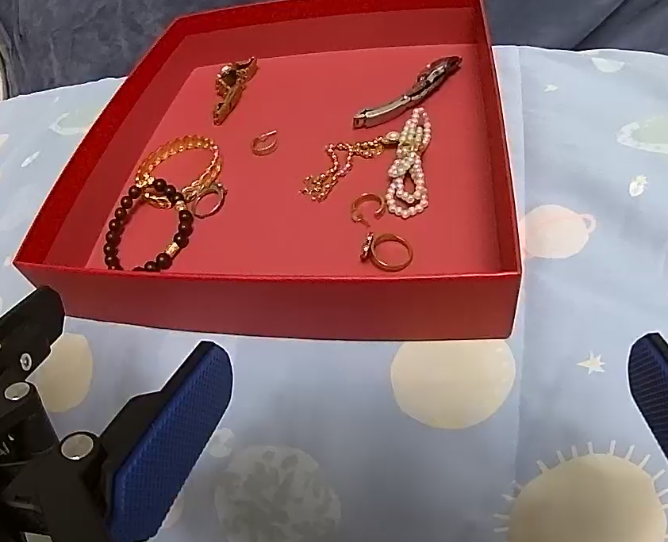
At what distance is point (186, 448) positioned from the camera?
3.33 inches

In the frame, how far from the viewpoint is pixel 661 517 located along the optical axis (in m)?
0.136

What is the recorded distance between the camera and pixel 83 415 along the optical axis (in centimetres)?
21.5

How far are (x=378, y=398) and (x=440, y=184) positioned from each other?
120mm

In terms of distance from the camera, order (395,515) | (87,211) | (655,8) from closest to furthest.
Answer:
(395,515), (87,211), (655,8)

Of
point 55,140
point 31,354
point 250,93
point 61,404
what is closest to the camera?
point 31,354

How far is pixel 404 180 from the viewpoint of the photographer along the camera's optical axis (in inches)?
10.06

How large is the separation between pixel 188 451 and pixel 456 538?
11.8 centimetres

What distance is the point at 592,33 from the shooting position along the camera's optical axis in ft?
2.032

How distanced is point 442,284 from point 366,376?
59 millimetres

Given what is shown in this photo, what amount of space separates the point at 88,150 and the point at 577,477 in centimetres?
30.4

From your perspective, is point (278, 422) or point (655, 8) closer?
point (278, 422)

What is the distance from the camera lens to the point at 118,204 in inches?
11.63

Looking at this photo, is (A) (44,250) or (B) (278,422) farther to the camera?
(A) (44,250)

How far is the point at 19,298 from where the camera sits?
0.270 metres

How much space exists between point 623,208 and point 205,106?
0.287 m

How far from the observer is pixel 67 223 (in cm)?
25.4

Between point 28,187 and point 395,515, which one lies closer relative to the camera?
point 395,515

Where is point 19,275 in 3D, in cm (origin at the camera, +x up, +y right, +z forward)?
(-1.2, -21.5, 28.2)

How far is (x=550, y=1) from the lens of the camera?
0.608 m

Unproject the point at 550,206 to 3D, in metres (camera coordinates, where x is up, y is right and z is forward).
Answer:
(0.031, 0.107, 0.225)

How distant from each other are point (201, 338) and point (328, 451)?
0.270ft

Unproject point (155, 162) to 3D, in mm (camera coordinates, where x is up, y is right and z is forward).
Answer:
(69, -123, 310)
